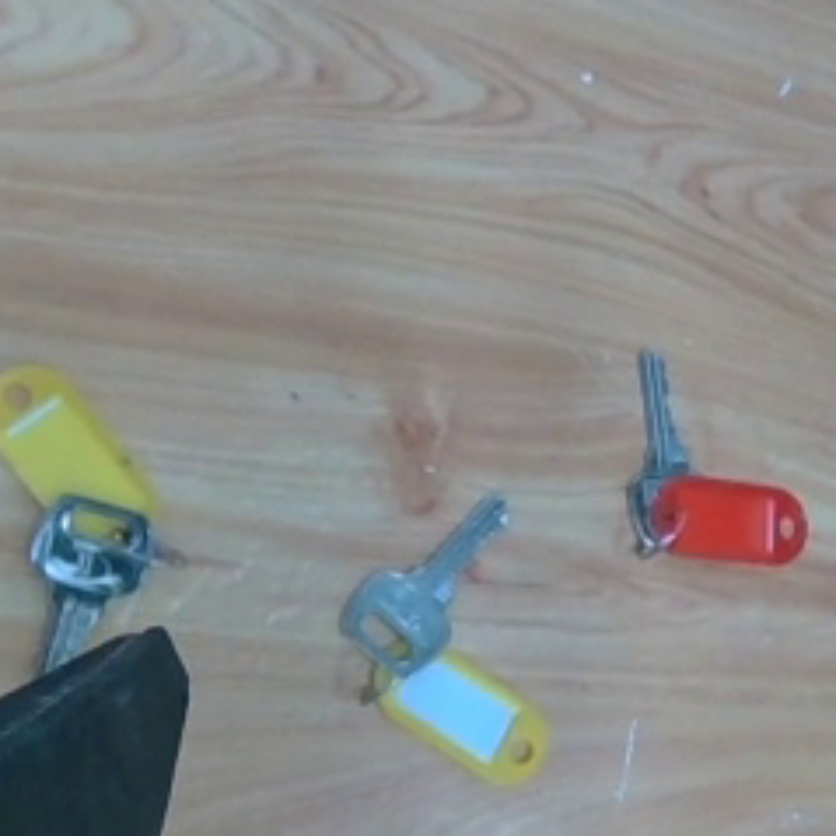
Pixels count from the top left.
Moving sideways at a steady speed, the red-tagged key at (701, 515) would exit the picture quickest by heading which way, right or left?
Right.
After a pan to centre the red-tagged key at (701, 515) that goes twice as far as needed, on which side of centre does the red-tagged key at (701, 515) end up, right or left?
Left.
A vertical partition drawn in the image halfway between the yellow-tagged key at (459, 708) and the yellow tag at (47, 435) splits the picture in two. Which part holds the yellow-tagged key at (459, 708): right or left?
Right.
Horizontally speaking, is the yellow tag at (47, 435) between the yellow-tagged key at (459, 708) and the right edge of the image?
No.
